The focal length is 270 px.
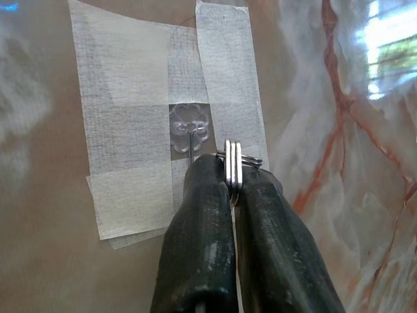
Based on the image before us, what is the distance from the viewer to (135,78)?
0.363 ft

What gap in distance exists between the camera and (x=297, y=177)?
0.173 meters

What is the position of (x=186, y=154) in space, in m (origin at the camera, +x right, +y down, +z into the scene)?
(-0.012, 0.001, 0.127)

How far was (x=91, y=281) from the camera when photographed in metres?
0.110

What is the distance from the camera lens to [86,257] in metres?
0.108

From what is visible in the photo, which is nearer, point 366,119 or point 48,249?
point 48,249

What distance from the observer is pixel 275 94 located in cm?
15.5

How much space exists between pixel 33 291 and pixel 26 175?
0.147 ft

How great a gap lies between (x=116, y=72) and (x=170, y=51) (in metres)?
0.026

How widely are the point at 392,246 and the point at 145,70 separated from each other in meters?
0.294

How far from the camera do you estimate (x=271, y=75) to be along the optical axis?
0.152 metres

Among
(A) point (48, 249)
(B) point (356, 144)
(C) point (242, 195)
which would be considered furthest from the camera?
(B) point (356, 144)

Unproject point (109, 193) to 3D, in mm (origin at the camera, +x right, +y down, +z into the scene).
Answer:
(-43, 17, 110)

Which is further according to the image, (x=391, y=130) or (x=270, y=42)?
(x=391, y=130)

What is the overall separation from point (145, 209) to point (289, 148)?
9.7 cm

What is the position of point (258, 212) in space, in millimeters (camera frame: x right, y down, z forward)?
(12, 15, 67)

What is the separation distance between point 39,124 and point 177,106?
55mm

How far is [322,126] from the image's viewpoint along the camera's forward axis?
0.598ft

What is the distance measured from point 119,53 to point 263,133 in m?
0.087

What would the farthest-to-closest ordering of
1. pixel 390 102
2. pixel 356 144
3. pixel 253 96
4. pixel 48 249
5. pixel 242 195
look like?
1. pixel 390 102
2. pixel 356 144
3. pixel 253 96
4. pixel 48 249
5. pixel 242 195

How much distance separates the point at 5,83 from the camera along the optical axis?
8.9 cm

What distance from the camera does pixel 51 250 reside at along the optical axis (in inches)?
3.96

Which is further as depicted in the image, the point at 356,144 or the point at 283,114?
the point at 356,144
